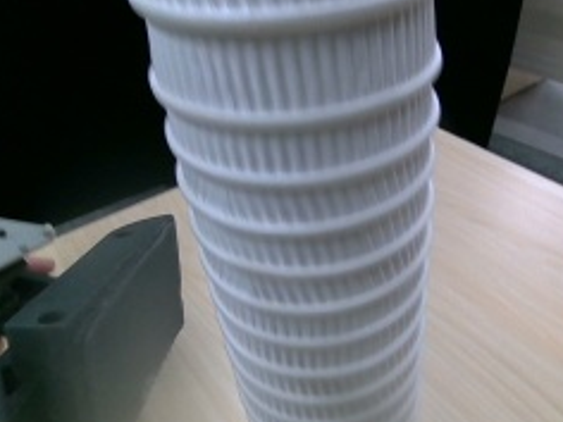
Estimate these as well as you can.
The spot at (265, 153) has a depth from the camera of 0.126 meters.
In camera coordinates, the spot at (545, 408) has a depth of 0.328 meters.
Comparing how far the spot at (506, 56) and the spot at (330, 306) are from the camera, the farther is the spot at (506, 56).
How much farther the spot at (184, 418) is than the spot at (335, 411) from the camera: 0.187 meters.
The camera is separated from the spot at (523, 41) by 1.696 meters.
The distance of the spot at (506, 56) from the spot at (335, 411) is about 1.401 meters.
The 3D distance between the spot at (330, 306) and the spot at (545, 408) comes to 0.261 meters.
